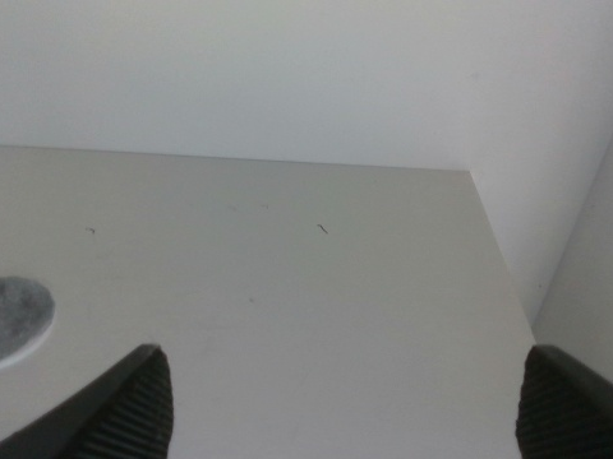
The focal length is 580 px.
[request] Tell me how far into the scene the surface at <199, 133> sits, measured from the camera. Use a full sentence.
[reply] The surface at <199, 133> is at a depth of 62.0 centimeters.
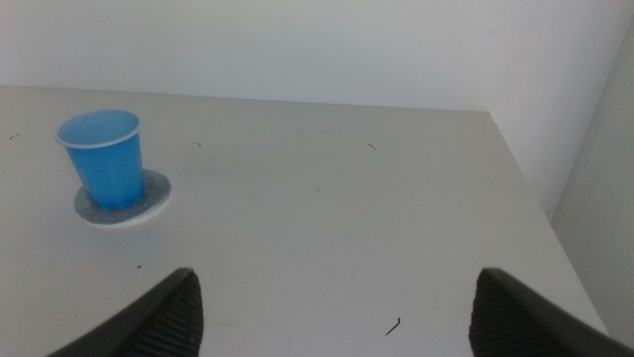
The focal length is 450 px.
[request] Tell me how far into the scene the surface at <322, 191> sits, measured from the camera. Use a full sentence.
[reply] The surface at <322, 191> is at a depth of 46.2 centimeters.
